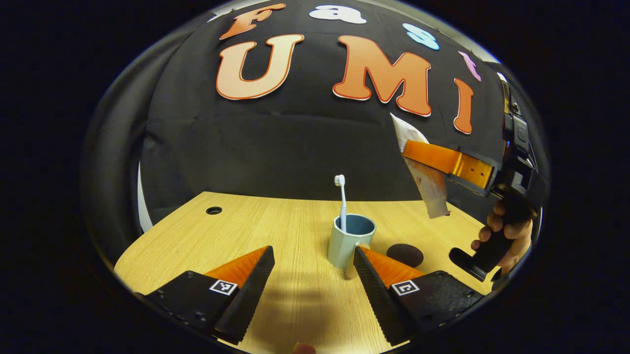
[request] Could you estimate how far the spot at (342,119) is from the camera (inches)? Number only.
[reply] 18.7
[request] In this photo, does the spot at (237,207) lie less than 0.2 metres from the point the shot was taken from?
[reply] no
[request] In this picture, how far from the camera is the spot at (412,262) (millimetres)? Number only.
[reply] 273
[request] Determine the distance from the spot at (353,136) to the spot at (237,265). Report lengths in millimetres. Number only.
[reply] 517
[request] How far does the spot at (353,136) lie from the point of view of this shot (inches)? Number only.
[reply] 19.9
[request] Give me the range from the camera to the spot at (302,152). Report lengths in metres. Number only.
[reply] 0.522
